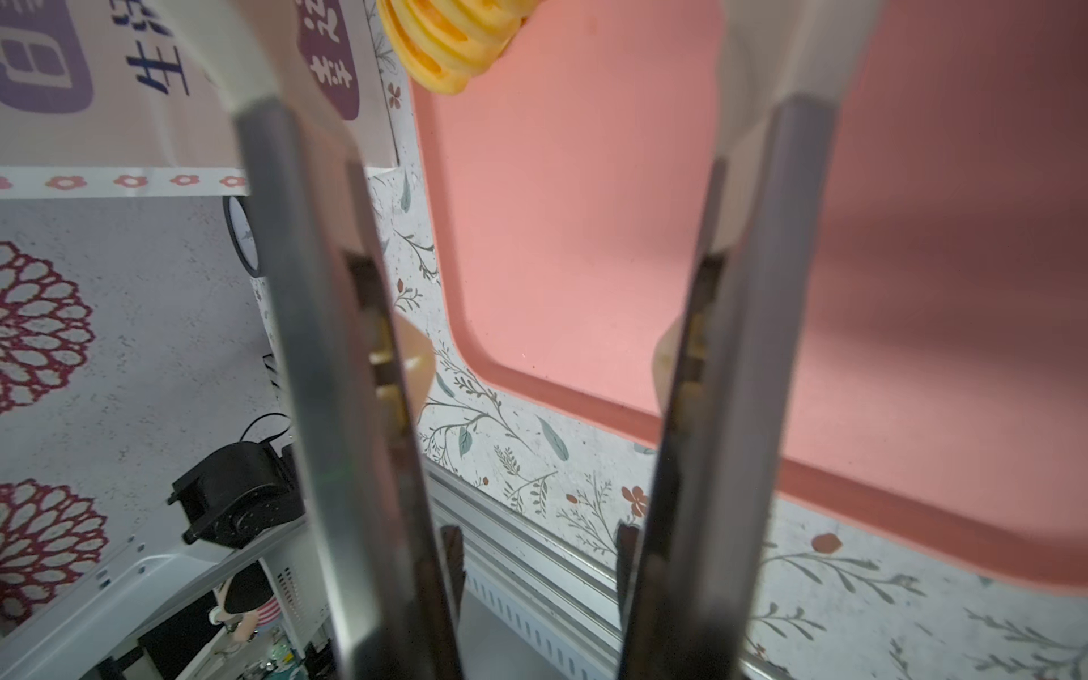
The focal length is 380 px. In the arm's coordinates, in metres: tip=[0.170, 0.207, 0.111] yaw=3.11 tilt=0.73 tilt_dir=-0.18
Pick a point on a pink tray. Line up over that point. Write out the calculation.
Pink tray: at (938, 426)
Spot straight below the gripper: (685, 391)
Error right in the picture ~ 0.073 m
Error up in the picture ~ 0.016 m (measured parallel to the ground, though from here the point appears below the landing spot)
Picture right, in the arm's axes = (cos(yaw), sin(yaw)) = (cos(3.11), sin(3.11)) = (-1.000, 0.032)
Picture up, in the arm's axes = (-sin(yaw), cos(yaw)) = (-0.032, -1.000)
Move = error right * picture right + error up * picture up = 0.073 * (-1.000, 0.032) + 0.016 * (-0.032, -1.000) = (-0.074, -0.014) m
Goal = tip + move = (0.170, 0.207) + (-0.074, -0.014) = (0.096, 0.193) m
Length of the move = sqrt((-0.074)**2 + (-0.014)**2) = 0.075 m
Already lined up (within 0.02 m)? 0.075 >= 0.02, so no
